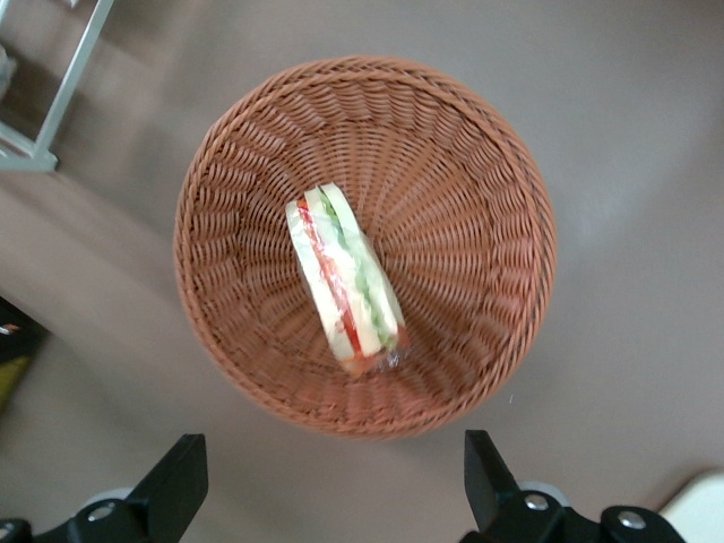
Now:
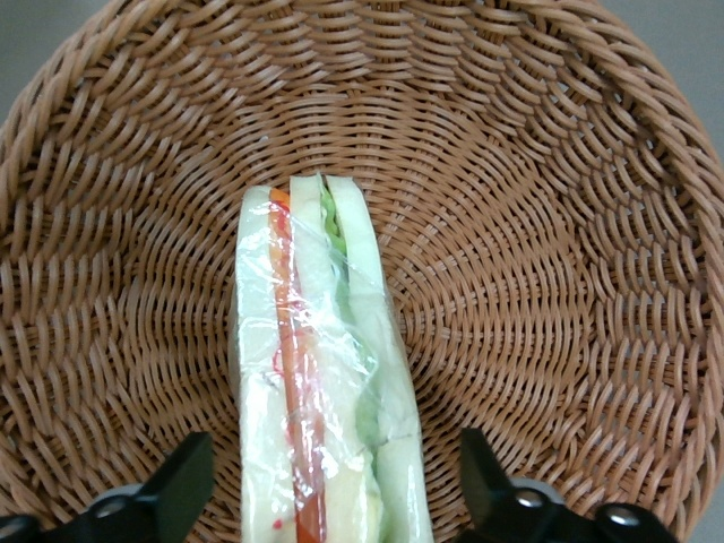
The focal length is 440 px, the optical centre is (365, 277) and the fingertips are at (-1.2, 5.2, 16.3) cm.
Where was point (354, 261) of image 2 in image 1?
[343, 224]
